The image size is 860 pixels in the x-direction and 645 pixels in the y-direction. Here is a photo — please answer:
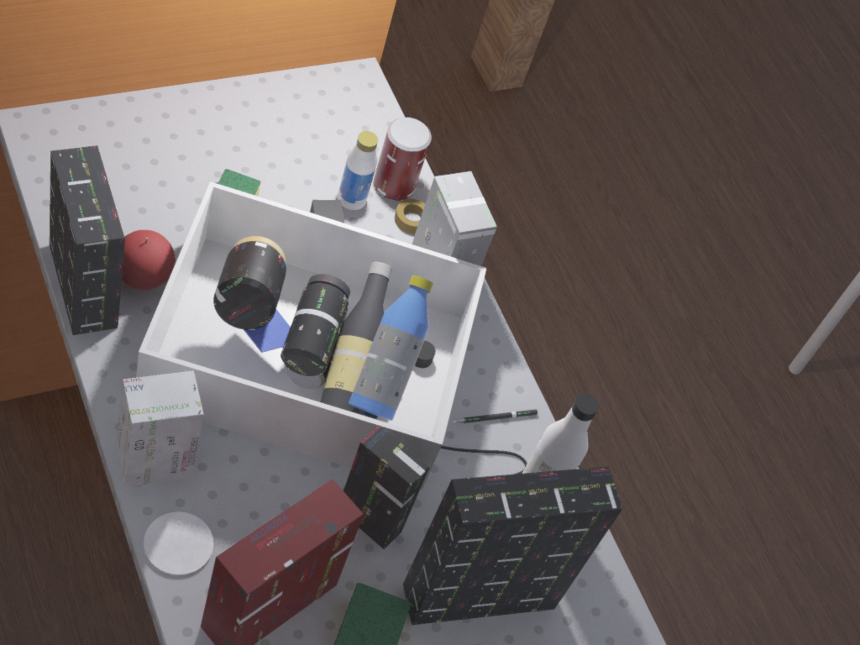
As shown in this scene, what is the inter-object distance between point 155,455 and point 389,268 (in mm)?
419

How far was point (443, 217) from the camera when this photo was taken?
2.07 metres

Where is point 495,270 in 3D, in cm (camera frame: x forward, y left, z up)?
(328.6, -14.6, 11.6)

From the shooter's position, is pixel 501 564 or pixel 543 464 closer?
pixel 501 564

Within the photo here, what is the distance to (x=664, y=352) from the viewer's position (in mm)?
3256

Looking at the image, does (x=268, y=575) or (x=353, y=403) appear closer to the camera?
(x=268, y=575)

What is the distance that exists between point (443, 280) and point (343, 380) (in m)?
0.23

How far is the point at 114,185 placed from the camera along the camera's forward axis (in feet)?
7.08

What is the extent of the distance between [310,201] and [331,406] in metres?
0.45

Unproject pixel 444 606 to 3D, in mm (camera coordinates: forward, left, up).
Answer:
(1832, -18, -351)

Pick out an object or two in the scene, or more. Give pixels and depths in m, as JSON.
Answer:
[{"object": "pen", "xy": [497, 416], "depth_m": 2.061}, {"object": "bottle", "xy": [359, 171], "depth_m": 2.157}]

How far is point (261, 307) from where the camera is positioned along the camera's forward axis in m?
1.90

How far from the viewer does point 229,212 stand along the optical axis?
2.08 metres

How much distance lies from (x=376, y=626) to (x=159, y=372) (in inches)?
16.67

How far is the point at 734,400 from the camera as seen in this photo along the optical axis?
10.568 feet

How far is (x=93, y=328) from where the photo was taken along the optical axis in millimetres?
2000

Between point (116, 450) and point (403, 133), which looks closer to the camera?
point (116, 450)

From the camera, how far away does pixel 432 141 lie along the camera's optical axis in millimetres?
3468
